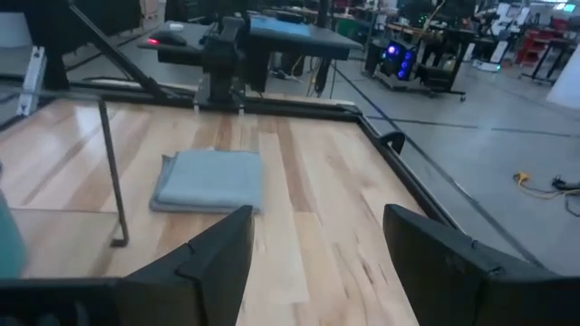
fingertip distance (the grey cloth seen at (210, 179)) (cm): 37.0
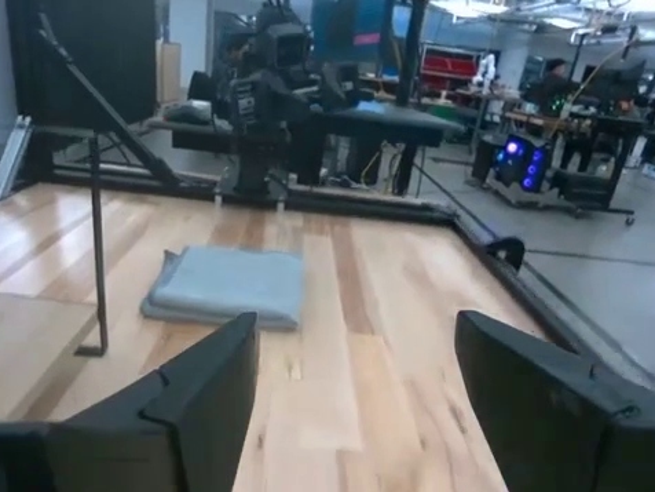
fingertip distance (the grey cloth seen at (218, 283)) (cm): 38.2
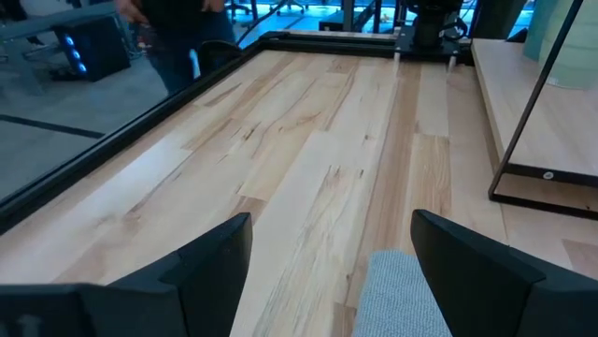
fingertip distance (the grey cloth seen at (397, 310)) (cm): 12.0
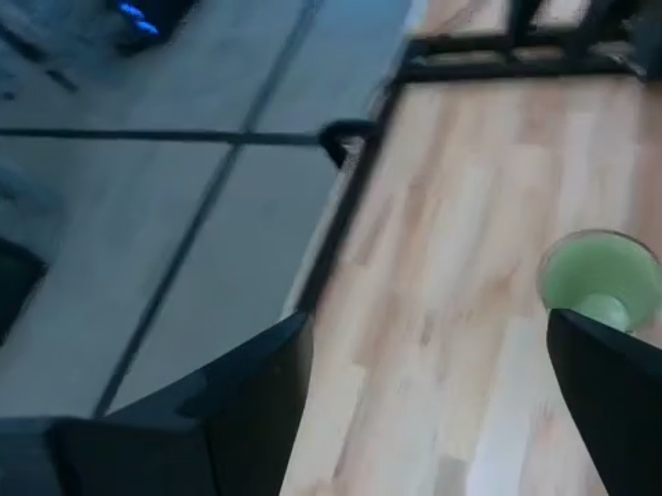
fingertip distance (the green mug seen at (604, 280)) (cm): 27.9
